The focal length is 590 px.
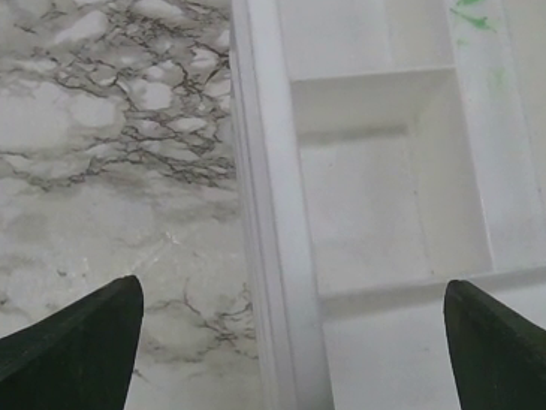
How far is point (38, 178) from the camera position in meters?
0.41

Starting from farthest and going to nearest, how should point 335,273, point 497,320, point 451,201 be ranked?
point 335,273
point 451,201
point 497,320

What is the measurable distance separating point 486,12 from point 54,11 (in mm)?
324

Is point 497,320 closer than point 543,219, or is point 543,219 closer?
point 497,320

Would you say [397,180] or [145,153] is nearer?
[397,180]

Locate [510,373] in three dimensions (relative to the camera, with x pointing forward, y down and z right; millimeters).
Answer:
(96, 29, 40)

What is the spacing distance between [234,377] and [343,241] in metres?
0.22

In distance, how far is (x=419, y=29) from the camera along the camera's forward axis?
199 mm

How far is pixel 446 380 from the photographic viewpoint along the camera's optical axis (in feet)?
0.67

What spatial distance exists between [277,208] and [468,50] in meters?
0.13

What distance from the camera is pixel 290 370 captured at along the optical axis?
15.1 cm

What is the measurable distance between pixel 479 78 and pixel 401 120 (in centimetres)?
4.1

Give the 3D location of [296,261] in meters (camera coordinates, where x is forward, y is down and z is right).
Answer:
(0.152, 0.015, 0.006)

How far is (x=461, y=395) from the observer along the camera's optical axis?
129mm

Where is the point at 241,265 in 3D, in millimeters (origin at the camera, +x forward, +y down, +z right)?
(412, 43, -21)

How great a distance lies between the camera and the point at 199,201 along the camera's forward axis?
16.49 inches

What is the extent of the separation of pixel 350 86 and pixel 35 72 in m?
0.32

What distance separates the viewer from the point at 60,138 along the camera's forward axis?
42.1cm

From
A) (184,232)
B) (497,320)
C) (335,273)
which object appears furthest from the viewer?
(184,232)

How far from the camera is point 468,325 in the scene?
123mm

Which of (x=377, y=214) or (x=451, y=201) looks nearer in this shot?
(x=451, y=201)

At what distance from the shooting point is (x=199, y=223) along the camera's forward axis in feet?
1.36
